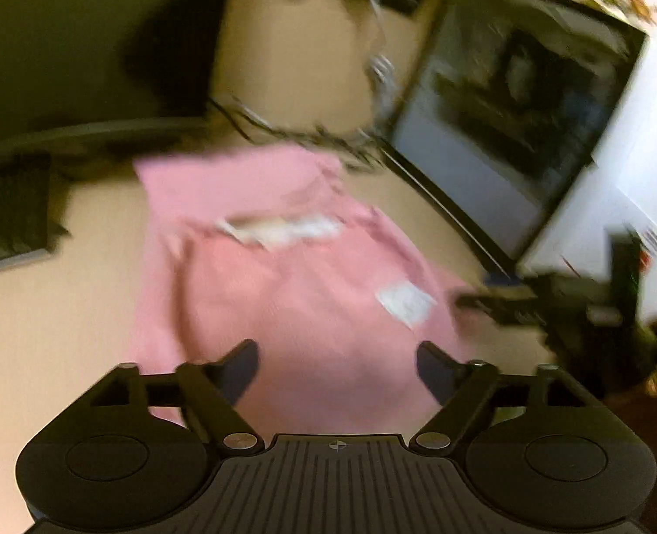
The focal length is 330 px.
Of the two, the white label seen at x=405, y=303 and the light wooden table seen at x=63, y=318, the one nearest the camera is the light wooden table.
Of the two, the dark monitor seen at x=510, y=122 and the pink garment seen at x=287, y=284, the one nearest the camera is the pink garment.
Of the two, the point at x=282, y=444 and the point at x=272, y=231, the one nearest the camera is the point at x=282, y=444.
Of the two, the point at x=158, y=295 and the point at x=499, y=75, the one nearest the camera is the point at x=158, y=295.
